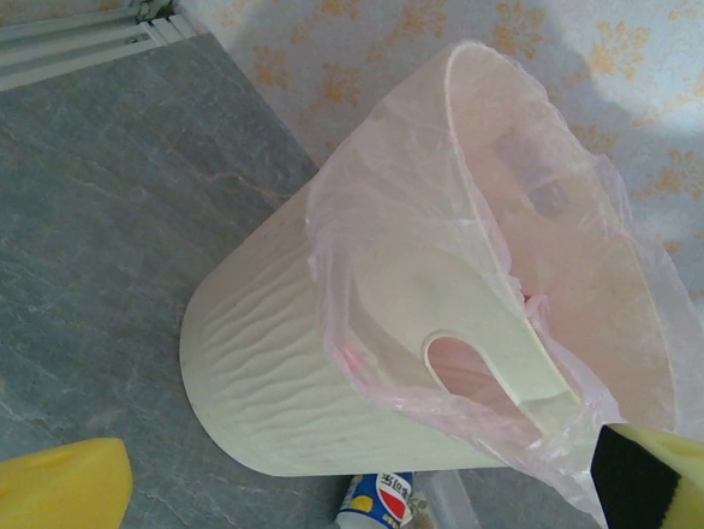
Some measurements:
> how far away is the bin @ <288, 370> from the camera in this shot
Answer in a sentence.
Its depth is about 280 millimetres.
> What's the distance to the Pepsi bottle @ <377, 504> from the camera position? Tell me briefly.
Somewhere near 410 millimetres.
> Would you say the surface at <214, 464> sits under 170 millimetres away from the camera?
No.
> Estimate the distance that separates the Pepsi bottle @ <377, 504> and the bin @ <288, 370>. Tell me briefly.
Roughly 207 millimetres in a straight line.
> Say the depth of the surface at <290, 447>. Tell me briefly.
Looks like 327 millimetres.
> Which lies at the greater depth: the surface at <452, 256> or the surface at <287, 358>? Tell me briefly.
Farther: the surface at <287, 358>
